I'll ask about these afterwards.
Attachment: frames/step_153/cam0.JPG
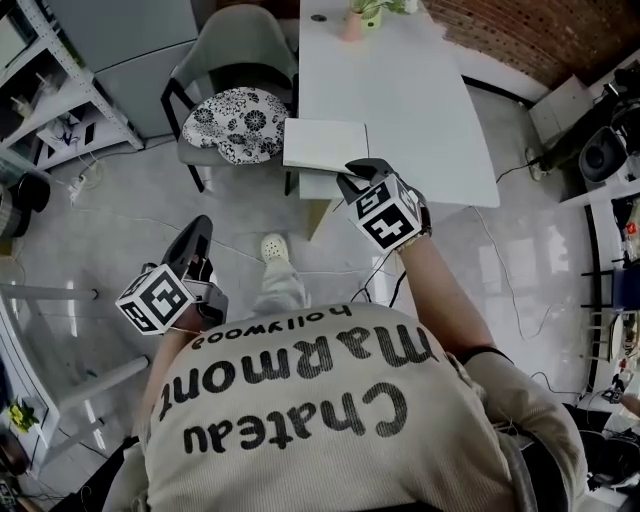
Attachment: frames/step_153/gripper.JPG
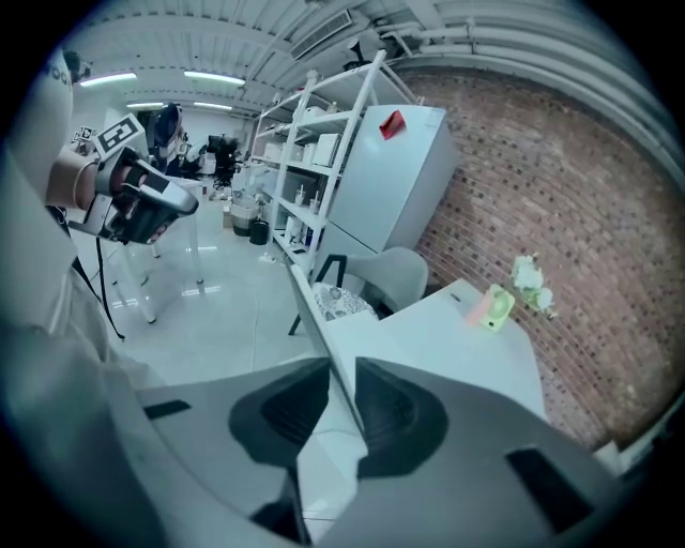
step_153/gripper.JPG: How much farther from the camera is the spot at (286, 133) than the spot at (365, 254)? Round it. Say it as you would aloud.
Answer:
Sixty-five centimetres.
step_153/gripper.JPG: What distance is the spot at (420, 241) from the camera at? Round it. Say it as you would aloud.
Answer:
One hundred thirty centimetres.
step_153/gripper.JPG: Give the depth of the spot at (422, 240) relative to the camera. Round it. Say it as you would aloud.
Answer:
One hundred twenty-nine centimetres.
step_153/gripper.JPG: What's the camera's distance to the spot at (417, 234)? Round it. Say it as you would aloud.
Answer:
One hundred fifteen centimetres.
